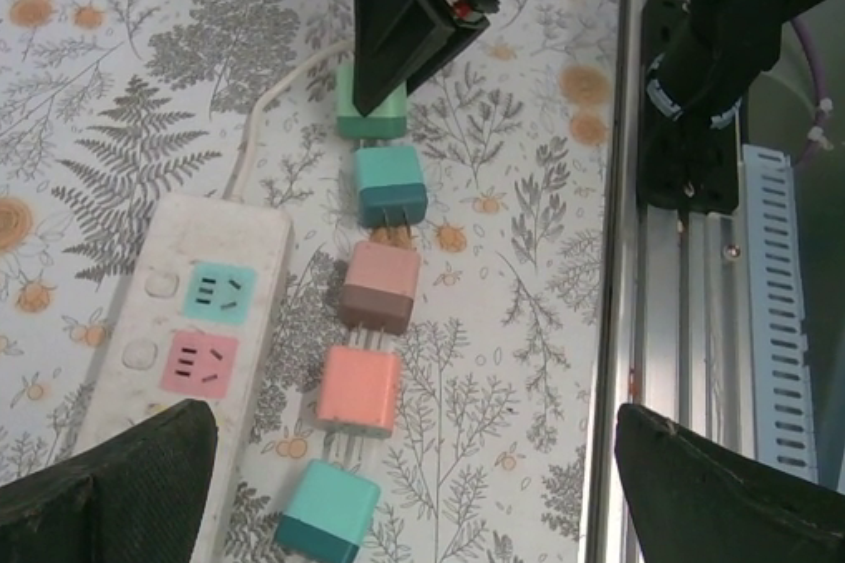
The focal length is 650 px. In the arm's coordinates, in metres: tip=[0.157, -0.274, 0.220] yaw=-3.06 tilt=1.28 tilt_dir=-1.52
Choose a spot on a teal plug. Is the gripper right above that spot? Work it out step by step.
Teal plug: pixel (326, 518)
Where the gripper would land: (380, 529)
Error right in the picture ≈ -0.028 m
Error up in the picture ≈ 0.001 m
Picture right, in the arm's axes = (cos(yaw), sin(yaw)) = (cos(-3.06), sin(-3.06)) = (-0.997, -0.082)
Picture up, in the arm's axes = (-sin(yaw), cos(yaw)) = (0.082, -0.997)
Move = error right × picture right + error up × picture up = -0.028 × (-0.997, -0.082) + 0.001 × (0.082, -0.997) = (0.028, 0.001) m
New position = tip + move = (0.157, -0.274) + (0.028, 0.001) = (0.185, -0.273) m
Distance to move = √(0.028² + 0.001²) = 0.028 m
Lined up (within 0.02 m)? 0.028 ≥ 0.02, so no
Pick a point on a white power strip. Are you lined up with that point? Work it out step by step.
White power strip: pixel (193, 332)
Where the gripper would land: (380, 529)
Error right in the picture ≈ -0.104 m
Error up in the picture ≈ 0.095 m
Picture right, in the arm's axes = (cos(yaw), sin(yaw)) = (cos(-3.06), sin(-3.06)) = (-0.997, -0.082)
Picture up, in the arm's axes = (-sin(yaw), cos(yaw)) = (0.082, -0.997)
Move = error right × picture right + error up × picture up = -0.104 × (-0.997, -0.082) + 0.095 × (0.082, -0.997) = (0.111, -0.086) m
New position = tip + move = (0.157, -0.274) + (0.111, -0.086) = (0.268, -0.360) m
Distance to move = √(0.111² + (-0.086)²) = 0.140 m
Lined up (within 0.02 m)? 0.140 ≥ 0.02, so no
